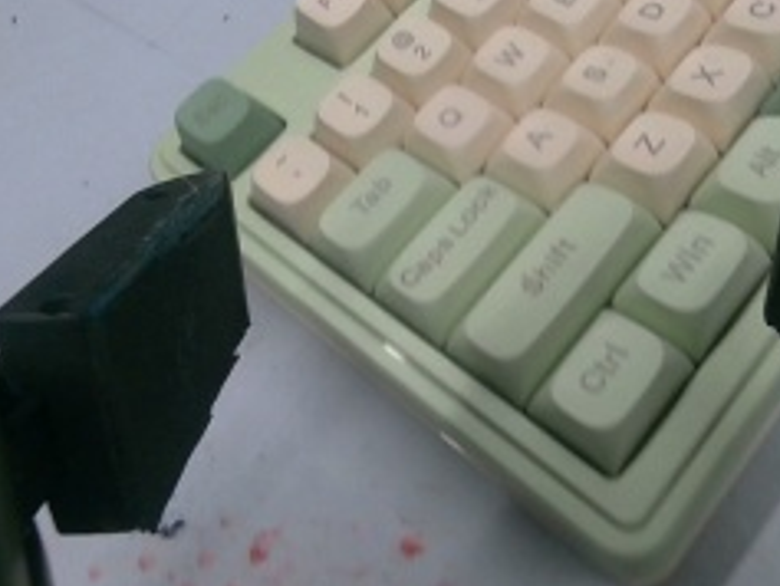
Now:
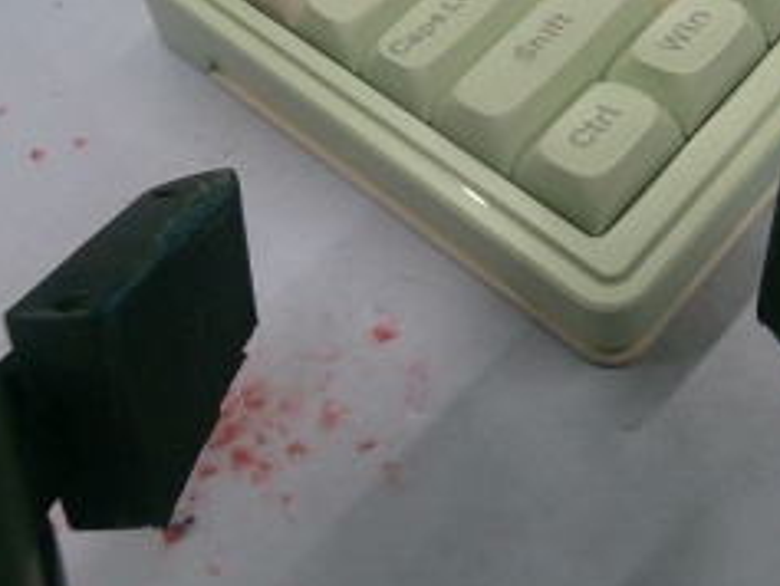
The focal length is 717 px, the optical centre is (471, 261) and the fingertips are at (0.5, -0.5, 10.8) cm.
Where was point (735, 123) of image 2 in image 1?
[746, 347]
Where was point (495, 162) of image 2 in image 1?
[508, 393]
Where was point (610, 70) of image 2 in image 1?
[616, 295]
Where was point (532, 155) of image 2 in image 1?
[545, 396]
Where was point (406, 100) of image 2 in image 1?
[419, 324]
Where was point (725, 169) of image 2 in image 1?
[738, 397]
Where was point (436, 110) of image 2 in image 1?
[448, 339]
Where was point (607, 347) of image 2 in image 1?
[631, 572]
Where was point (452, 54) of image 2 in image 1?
[461, 283]
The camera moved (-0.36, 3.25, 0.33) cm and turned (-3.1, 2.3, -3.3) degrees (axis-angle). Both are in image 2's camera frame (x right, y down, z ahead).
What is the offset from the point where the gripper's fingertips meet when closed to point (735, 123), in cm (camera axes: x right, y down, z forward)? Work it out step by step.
In image 1: (746, 347)
Lens distortion: small
Corrected for the turn = (746, 347) rotated by (3.1, -2.3, 3.3) degrees = (708, 321)
Disparity in y = 321 - 123 = 198 px
Pixels from centre = 321 - 261 = 60 px
Depth = (focal length * move down - pixels from centre * move ahead) / disparity = (717 * 3.25 - 60 * 0.33) / 198 = (2330.25 - 19.8) / 198 = 2310.45 / 198 = 11.7 cm
Right of the camera = (x - centre x) * depth / focal length = (735 - 471) * 11.7 / 717 = 4.3 cm
Down from the camera = (y - centre y) * depth / focal length = (123 - 261) * 11.7 / 717 = -2.3 cm
Offset = (right, down, depth) - fingertips = (4.3, -2.3, 11.7) - (0.5, -0.5, 10.8) = (3.8, -1.8, 0.9) cm
Is that point where the fingertips would close? maybe
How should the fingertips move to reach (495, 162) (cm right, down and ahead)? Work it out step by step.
In image 1: (508, 393)
Lens distortion: small
Corrected for the turn = (508, 393) rotated by (3.1, -2.3, 3.3) degrees = (473, 354)
Disparity in y = 354 - 162 = 192 px
Pixels from centre = 354 - 261 = 93 px
Depth = (focal length * move down - pixels from centre * move ahead) / disparity = (717 * 3.25 - 93 * 0.33) / 192 = (2330.25 - 30.69) / 192 = 2299.56 / 192 = 12.0 cm
Right of the camera = (x - centre x) * depth / focal length = (495 - 471) * 12.0 / 717 = 0.4 cm
Down from the camera = (y - centre y) * depth / focal length = (162 - 261) * 12.0 / 717 = -1.7 cm
Offset = (right, down, depth) - fingertips = (0.4, -1.7, 12.0) - (0.5, -0.5, 10.8) = (-0.1, -1.2, 1.2) cm
Is that point where the fingertips would close? no
